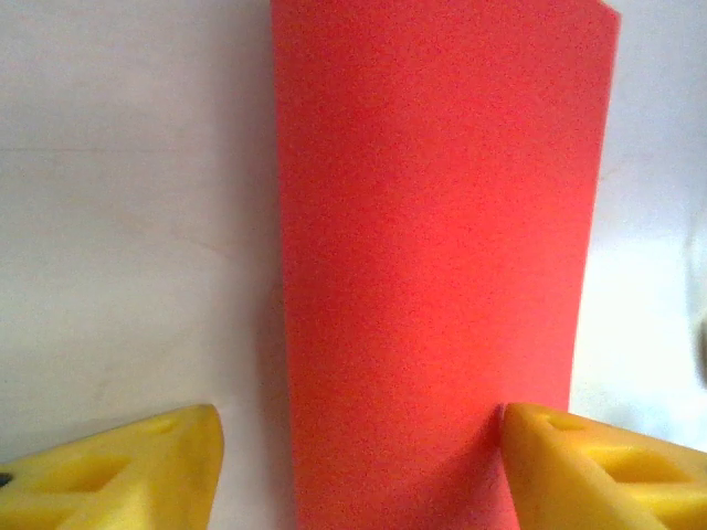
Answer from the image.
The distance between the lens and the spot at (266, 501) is 4.3 in.
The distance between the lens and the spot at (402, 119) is 3.1 in.
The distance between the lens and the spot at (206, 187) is 3.4 in.
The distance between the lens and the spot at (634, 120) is 6.4 in.
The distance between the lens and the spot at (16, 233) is 2.8 in.
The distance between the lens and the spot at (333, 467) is 3.6 in.
